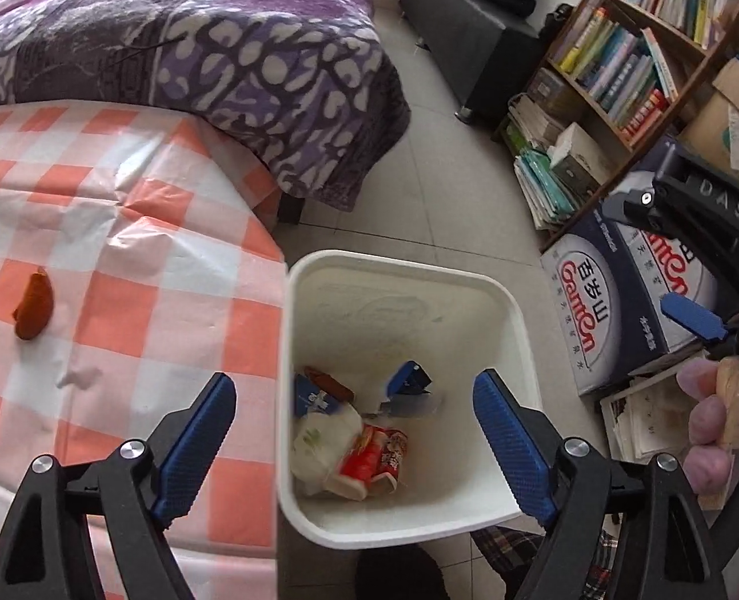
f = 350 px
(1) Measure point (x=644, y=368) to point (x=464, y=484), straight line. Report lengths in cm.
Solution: 47.4
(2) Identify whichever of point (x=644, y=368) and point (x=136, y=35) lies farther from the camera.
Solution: point (x=644, y=368)
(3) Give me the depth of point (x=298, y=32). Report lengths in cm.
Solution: 32.3
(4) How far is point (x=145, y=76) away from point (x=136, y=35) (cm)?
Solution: 6.1
